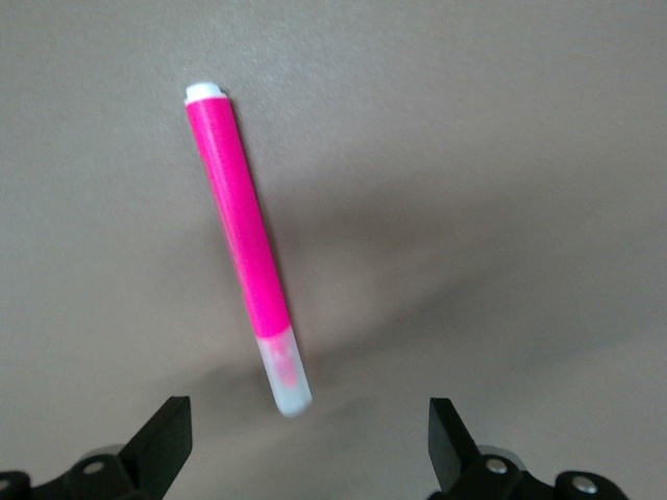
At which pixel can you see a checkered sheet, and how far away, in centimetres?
I don't see any checkered sheet in this image.
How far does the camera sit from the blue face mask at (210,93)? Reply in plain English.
I don't see the blue face mask anywhere in the frame.
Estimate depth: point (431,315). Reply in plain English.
Seen from the camera, point (431,315) lies at a depth of 16.9 centimeters.
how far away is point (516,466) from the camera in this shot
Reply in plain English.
Looking through the camera, point (516,466) is about 10.5 centimeters away.
